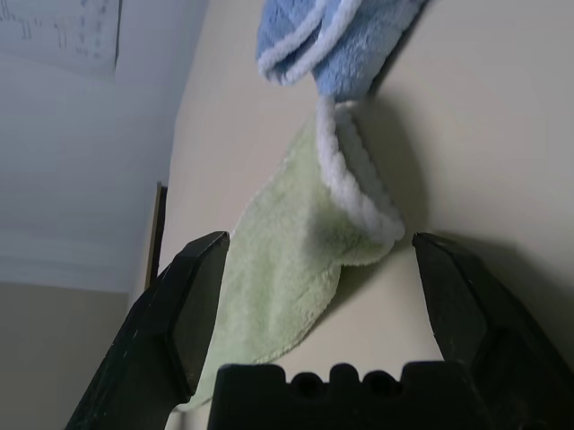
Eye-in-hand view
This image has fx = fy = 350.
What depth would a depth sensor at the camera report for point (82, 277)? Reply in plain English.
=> From where the picture was taken, point (82, 277) is about 224.1 cm away.
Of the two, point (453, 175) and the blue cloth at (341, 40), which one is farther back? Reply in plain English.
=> Of point (453, 175) and the blue cloth at (341, 40), the one farther from the camera is the blue cloth at (341, 40).
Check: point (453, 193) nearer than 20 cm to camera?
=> Yes.
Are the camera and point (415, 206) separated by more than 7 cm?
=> Yes.
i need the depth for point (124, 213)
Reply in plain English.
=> In this image, the depth of point (124, 213) is roughly 186.8 cm.
